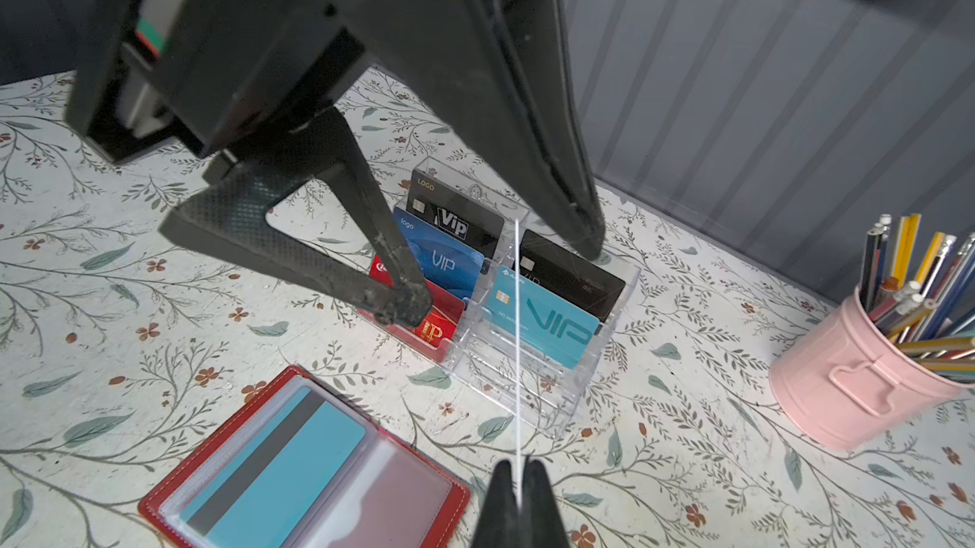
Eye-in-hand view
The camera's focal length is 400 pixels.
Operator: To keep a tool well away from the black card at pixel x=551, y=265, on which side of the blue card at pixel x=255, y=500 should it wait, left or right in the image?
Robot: left
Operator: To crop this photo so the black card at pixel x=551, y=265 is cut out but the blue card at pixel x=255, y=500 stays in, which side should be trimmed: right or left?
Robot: right
